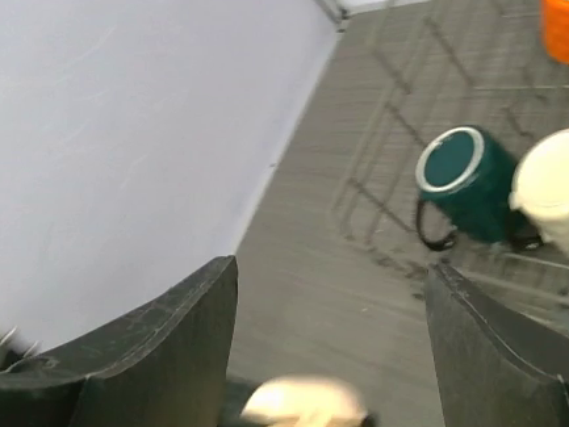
Q1. Which sits in front relative to the camera, the point at x=288, y=28 or the point at x=405, y=396?
A1. the point at x=405, y=396

Q2. What's the camera's distance to the point at x=451, y=160?
A2. 44.8 cm

Q3. How much distance separates the camera from the point at x=392, y=304?
A3. 56.4 cm

Q4. Which is farther from the spot the photo was taken from, the point at x=306, y=78 or the point at x=421, y=191?
A4. the point at x=306, y=78

Q5. How far away does the point at x=327, y=107 sit from the point where this was shot?
A5. 80.3 cm

Q6. Please compute the straight-line distance between the point at x=288, y=28 and the point at x=405, y=396.
A6. 64.4 cm

Q7. What is the Euclidean distance between the point at x=451, y=160 and the point at x=327, y=107?
A7. 38.3 cm

